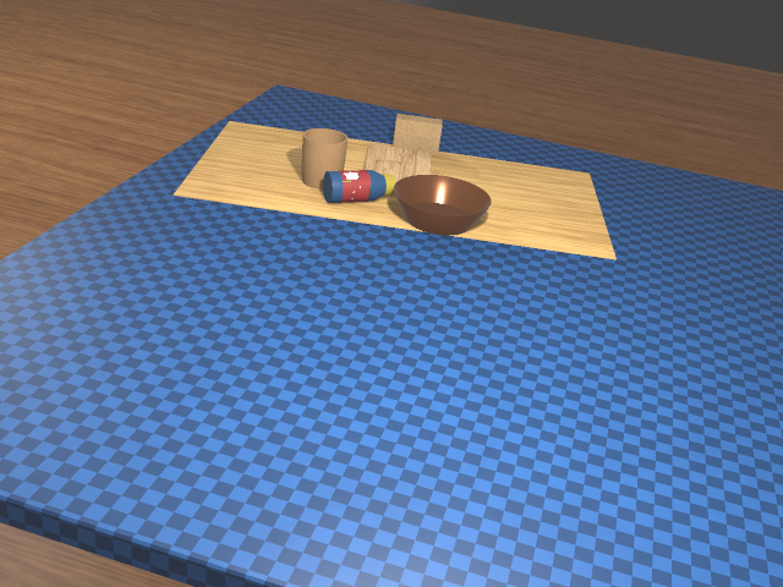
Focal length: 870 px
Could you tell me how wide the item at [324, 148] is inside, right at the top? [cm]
5.6

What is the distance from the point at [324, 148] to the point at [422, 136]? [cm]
23.8

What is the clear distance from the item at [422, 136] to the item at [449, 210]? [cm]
17.5

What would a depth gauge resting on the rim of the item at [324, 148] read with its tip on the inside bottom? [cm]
6.4

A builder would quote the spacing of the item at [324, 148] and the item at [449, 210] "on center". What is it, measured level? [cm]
18.5

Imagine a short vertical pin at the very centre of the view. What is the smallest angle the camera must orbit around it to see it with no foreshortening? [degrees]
30

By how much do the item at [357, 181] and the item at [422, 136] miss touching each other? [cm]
17.8

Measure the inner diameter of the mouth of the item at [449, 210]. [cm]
12.8

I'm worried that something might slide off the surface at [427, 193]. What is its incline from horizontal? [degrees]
61

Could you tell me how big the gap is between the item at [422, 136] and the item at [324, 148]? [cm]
15.7

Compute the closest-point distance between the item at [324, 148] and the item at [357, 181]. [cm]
1.6

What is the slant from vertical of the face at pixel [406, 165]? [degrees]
89

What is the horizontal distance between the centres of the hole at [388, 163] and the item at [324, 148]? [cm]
11.7

